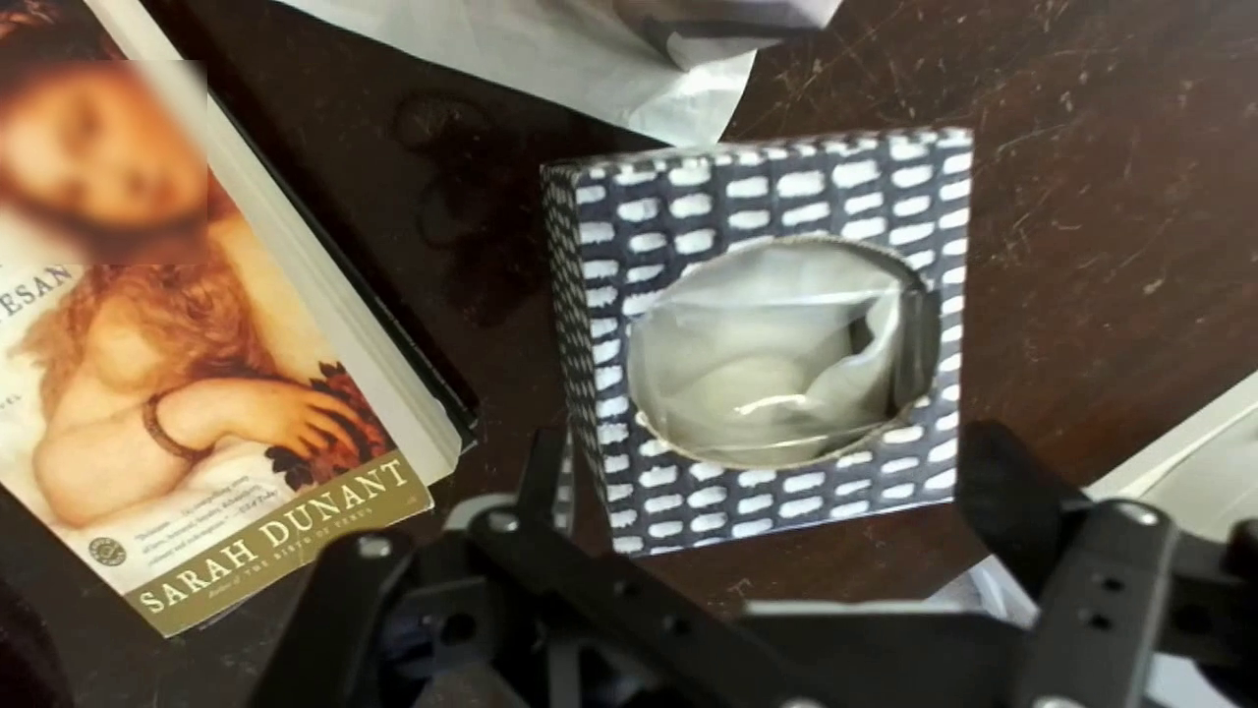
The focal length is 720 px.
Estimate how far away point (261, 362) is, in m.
0.248
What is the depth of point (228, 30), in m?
0.272
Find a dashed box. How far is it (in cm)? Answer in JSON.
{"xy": [649, 212], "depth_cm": 18.7}
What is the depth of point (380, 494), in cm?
26.3
